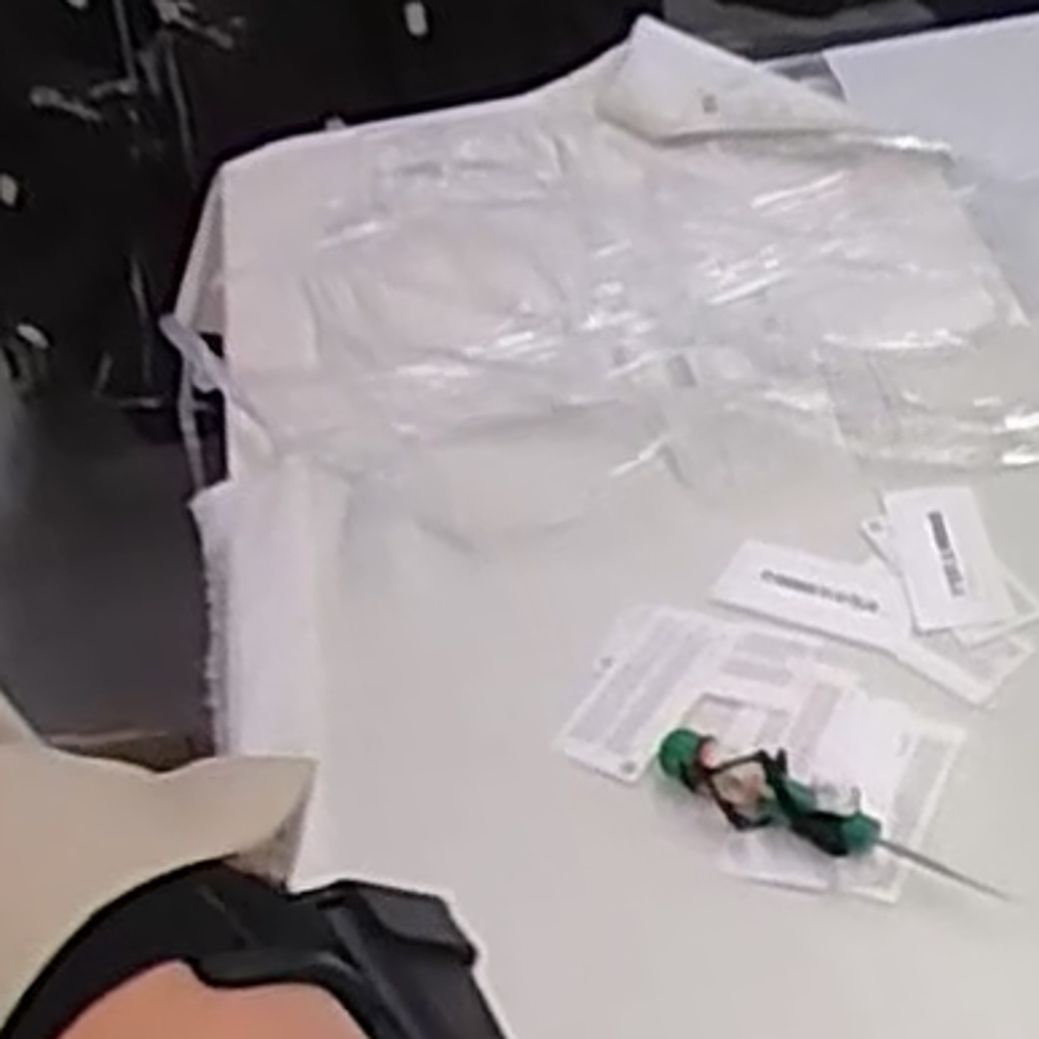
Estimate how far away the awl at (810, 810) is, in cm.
64.6
